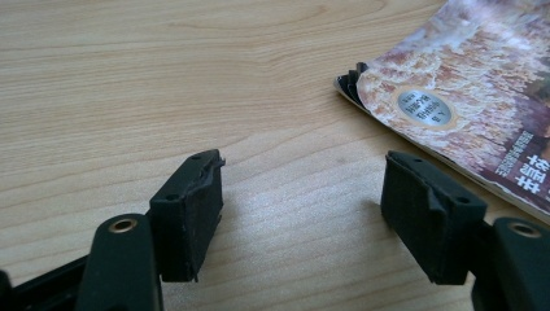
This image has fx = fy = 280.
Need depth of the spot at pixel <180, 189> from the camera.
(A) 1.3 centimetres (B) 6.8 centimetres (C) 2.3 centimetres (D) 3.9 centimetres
B
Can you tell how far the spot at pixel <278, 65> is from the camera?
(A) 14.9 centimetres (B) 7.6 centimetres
A
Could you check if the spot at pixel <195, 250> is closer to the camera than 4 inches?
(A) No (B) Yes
B
